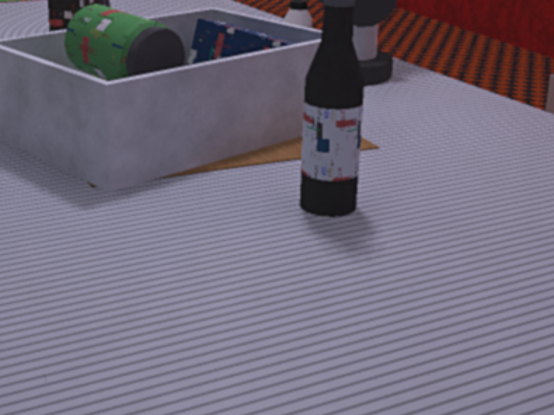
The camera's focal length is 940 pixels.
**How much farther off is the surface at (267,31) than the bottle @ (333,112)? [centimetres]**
Approx. 37.2cm.

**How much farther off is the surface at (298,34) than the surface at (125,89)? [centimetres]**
Approx. 28.1cm.

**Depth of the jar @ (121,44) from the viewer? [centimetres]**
Approx. 104.5cm.

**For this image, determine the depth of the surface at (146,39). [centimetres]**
Approx. 103.8cm.

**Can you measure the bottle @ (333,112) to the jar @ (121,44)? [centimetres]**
Approx. 27.6cm.

